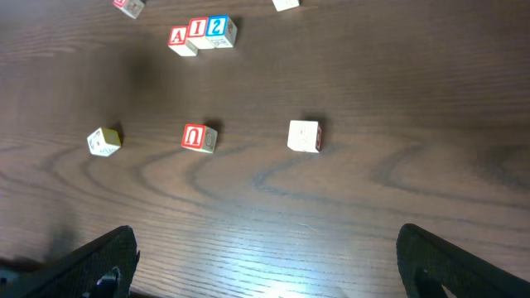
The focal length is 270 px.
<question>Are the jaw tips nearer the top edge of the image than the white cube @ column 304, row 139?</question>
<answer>No.</answer>
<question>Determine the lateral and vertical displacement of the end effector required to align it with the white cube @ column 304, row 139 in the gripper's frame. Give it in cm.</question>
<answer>The alignment correction needed for the white cube @ column 304, row 139 in the gripper's own frame is 4.3 centimetres to the right and 3.8 centimetres down.</answer>
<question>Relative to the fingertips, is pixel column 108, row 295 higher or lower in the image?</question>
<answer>In the image, pixel column 108, row 295 appears lower than the fingertips.</answer>
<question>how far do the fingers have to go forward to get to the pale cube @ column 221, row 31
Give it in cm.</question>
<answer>Approx. 30.5 centimetres.</answer>
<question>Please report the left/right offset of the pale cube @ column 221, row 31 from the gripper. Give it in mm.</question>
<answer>Roughly 55 millimetres to the left for the pale cube @ column 221, row 31.</answer>
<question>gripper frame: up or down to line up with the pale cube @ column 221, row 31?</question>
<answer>For pointing at the pale cube @ column 221, row 31, the required vertical shift in the tool frame is up.</answer>
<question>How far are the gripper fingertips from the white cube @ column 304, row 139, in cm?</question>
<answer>I'd put it at 19.8 centimetres.</answer>
